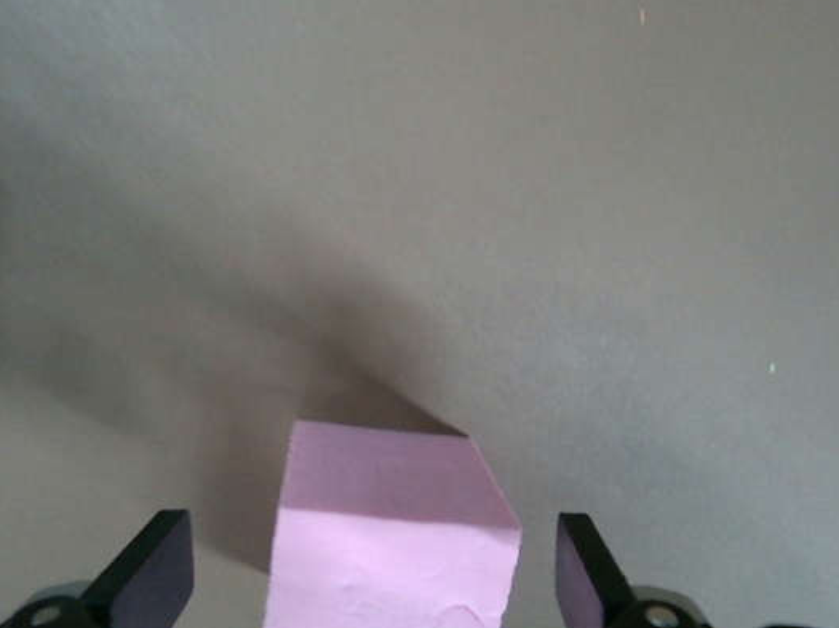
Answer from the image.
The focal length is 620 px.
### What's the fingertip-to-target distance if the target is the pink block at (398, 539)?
15 millimetres

